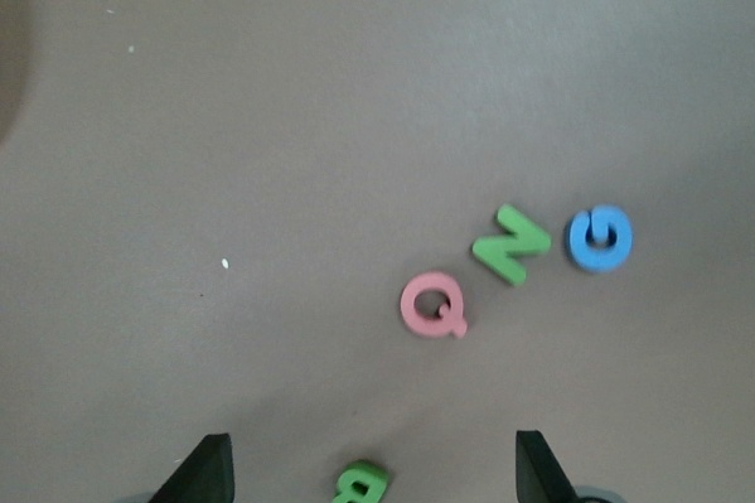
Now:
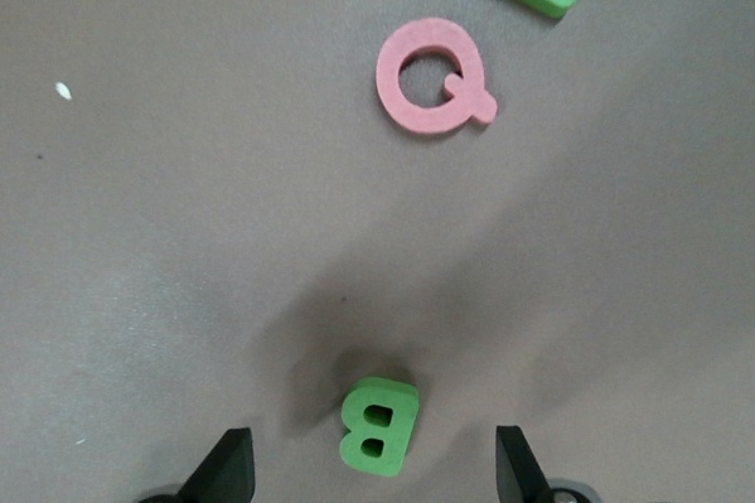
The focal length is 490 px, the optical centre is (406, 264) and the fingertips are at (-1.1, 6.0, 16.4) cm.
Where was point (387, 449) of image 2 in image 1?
out of view
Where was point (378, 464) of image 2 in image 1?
out of view
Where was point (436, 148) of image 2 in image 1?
[429, 344]
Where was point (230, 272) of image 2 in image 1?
[287, 390]
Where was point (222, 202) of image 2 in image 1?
[293, 350]
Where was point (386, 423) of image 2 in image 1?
[363, 494]
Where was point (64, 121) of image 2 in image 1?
[220, 281]
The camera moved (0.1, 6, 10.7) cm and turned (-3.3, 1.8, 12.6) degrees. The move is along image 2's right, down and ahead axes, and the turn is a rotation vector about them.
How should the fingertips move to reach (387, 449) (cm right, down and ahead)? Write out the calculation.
In image 1: out of view, so can't triangulate
Depth by eye ≈ 16.1 cm
Right of the camera = (x - centre x) * depth / focal length = (387 - 406) * 16.1 / 490 = -0.6 cm
Down from the camera = (y - centre y) * depth / focal length = (449 - 264) * 16.1 / 490 = 6.1 cm
Offset = (right, down, depth) - fingertips = (-0.6, 6.1, 16.1) - (-1.1, 6.0, 16.4) = (0.5, 0.1, -0.3) cm
Would closing now pinch that exact spot? yes
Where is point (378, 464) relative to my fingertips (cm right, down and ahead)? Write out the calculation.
In image 1: out of view, so can't triangulate
Depth by eye ≈ 16.2 cm
Right of the camera = (x - centre x) * depth / focal length = (378 - 406) * 16.2 / 490 = -0.9 cm
Down from the camera = (y - centre y) * depth / focal length = (464 - 264) * 16.2 / 490 = 6.6 cm
Offset = (right, down, depth) - fingertips = (-0.9, 6.6, 16.2) - (-1.1, 6.0, 16.4) = (0.2, 0.6, -0.2) cm
Would closing now pinch that exact spot? yes
